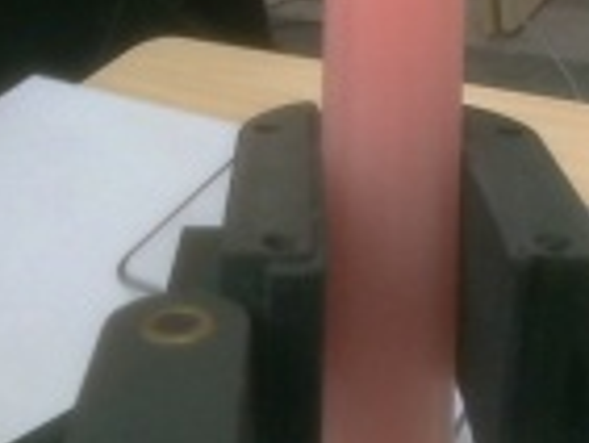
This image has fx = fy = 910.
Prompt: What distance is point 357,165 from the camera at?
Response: It's 3.5in away.

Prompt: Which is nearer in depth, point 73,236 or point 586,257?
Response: Point 586,257 is the nearer one.

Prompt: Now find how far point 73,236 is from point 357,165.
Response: 13.2in

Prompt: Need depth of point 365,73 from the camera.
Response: Roughly 3.5in.

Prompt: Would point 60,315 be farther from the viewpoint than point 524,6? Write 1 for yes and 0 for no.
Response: 0

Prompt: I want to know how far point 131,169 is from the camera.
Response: 17.4in, roughly.

